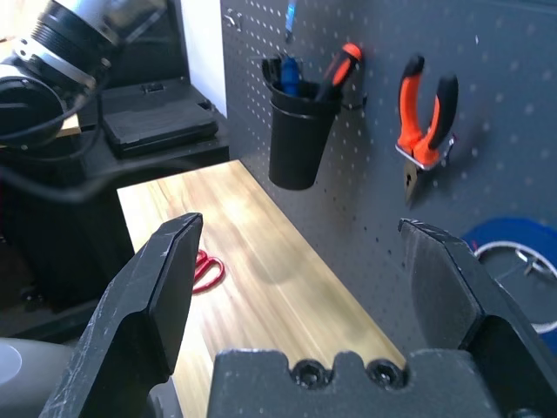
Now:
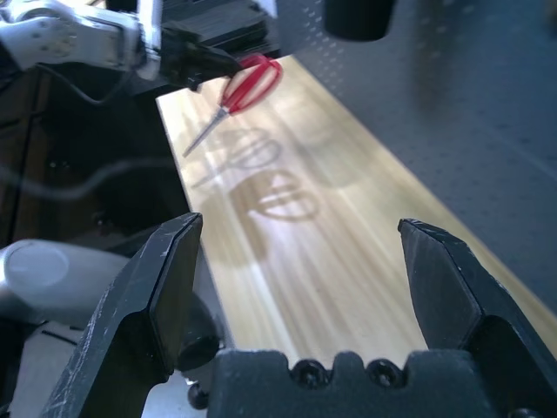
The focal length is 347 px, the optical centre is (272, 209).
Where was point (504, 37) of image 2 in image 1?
[385, 197]
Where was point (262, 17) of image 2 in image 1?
[214, 117]
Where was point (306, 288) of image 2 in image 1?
hidden
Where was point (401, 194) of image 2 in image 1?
[325, 290]
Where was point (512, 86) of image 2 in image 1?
[392, 228]
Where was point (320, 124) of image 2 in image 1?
[262, 226]
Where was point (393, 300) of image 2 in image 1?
hidden
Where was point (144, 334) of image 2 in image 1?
on the gripper
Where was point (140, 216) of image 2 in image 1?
[75, 291]
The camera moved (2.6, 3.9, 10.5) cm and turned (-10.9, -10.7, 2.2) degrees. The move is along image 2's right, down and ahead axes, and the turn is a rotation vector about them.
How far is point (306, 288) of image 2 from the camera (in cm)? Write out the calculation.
Match in image 1: hidden, so can't triangulate
Estimated depth ≈ 36.9 cm
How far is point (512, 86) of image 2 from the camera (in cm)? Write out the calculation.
Match in image 1: (392, 228)
Lens distortion: small
Corrected for the turn = (392, 228) rotated by (10.9, 10.7, -2.2) degrees = (472, 154)
Parallax in y = 154 − 86 = 68 px
Pixels from centre = 154 − 209 = -55 px
Depth = (focal length × move down − pixels from centre × move ahead) ÷ parallax = (347 × 3.9 − (-55) × 10.5) ÷ 68 = (1353.3 − (-577.5)) ÷ 68 = 1930.8 ÷ 68 = 28.4 cm
